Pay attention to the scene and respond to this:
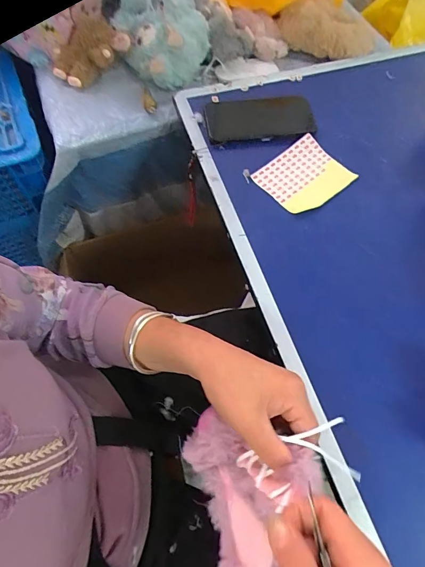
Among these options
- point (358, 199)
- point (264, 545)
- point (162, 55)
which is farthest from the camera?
point (162, 55)

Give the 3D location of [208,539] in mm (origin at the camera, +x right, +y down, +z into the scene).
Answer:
(-5, 317, 457)

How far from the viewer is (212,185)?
1.676 feet

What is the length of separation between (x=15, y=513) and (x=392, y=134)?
0.65 m

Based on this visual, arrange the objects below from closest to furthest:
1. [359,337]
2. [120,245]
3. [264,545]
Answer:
[264,545] → [359,337] → [120,245]

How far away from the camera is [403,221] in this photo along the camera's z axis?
0.49 m

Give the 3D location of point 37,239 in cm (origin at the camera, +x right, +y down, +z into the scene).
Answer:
(-31.1, -7.9, 65.6)

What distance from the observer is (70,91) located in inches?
23.79

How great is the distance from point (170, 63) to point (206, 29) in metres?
0.08

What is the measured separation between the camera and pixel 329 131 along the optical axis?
0.56 meters

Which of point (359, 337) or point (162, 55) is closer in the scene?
point (359, 337)

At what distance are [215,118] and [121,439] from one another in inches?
18.84

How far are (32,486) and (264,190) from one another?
42.6 centimetres

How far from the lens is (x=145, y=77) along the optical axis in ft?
2.02

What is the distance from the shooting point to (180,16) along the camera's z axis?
0.57m

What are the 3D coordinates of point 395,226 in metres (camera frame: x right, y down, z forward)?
(0.243, -0.075, 0.488)

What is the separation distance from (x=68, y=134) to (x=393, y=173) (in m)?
0.49

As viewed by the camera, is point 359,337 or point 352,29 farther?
point 352,29

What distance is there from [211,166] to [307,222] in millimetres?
157

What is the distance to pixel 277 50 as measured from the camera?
2.105 feet

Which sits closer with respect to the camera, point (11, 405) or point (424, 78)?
point (11, 405)

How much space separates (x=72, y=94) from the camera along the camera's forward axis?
60.2 cm

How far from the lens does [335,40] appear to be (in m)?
0.61
